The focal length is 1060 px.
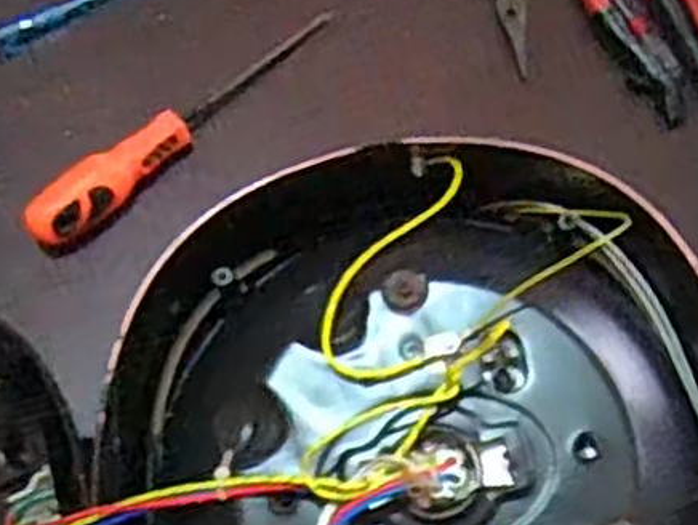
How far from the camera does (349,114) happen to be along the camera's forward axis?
0.66 metres

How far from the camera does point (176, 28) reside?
69.1 centimetres

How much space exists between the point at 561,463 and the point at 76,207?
336mm

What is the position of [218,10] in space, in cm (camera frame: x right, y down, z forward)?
(-8.6, -16.6, 69.8)

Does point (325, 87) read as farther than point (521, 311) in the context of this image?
Yes

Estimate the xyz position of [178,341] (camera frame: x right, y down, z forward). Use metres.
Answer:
(-0.084, 0.039, 0.529)

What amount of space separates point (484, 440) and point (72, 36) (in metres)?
0.43

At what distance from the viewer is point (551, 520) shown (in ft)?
1.23

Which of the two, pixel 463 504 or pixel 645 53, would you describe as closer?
pixel 463 504

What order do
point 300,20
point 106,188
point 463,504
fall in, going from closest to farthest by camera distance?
point 463,504, point 106,188, point 300,20

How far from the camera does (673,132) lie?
2.179 ft

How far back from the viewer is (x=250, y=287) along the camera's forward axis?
0.53 m

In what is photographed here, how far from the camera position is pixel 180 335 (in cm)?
53.0

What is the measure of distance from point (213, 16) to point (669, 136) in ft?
1.01

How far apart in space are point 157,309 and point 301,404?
0.17 metres

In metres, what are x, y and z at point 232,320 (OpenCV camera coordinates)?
(-0.057, 0.029, 0.531)

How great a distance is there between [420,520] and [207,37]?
40.9 cm

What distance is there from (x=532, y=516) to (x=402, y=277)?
98 mm

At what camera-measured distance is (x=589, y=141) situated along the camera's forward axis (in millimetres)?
669

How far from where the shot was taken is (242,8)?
69.8 cm

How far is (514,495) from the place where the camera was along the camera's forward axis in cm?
37.7

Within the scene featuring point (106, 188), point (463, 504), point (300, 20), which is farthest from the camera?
point (300, 20)
